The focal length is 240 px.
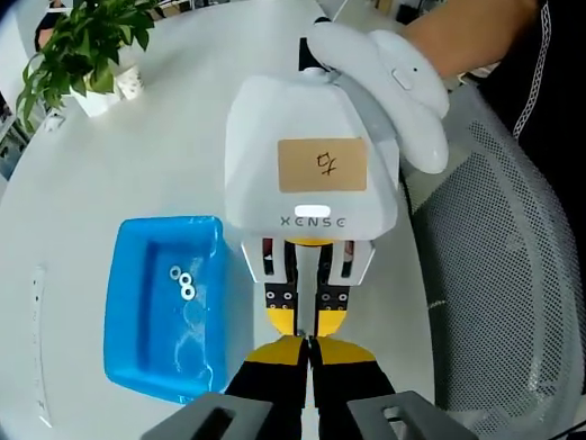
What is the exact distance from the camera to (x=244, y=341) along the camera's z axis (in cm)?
20.5

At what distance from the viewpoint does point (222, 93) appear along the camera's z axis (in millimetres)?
390

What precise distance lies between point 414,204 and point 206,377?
34.7 cm

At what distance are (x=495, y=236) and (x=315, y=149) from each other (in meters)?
0.25

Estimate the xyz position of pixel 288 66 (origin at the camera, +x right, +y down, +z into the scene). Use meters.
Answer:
(-0.015, -0.333, 0.440)

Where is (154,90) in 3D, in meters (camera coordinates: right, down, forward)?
(-0.324, -0.301, 0.422)

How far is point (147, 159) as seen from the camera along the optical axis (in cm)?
31.6

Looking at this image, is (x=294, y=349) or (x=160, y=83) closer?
(x=294, y=349)

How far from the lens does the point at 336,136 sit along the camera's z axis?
64mm

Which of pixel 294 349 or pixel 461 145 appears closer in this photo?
pixel 294 349

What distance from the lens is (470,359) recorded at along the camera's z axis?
16.7 cm

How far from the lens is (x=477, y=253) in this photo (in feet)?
0.68

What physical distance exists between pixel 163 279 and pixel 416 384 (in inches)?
11.65

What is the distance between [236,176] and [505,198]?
0.890ft

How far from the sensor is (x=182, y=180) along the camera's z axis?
0.29 metres

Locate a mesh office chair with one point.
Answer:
[506, 286]

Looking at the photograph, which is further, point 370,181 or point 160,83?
point 160,83

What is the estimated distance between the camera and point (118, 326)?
0.563 feet
